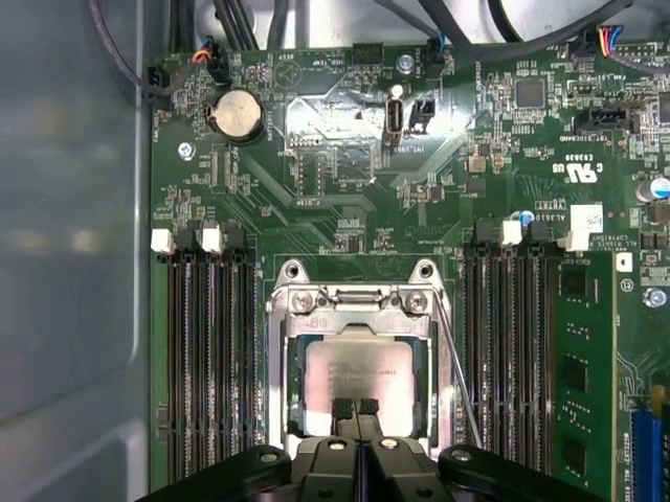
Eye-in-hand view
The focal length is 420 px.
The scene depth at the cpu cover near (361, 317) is 16.7 centimetres.
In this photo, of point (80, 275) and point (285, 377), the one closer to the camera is point (80, 275).
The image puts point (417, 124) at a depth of 17.5 centimetres.
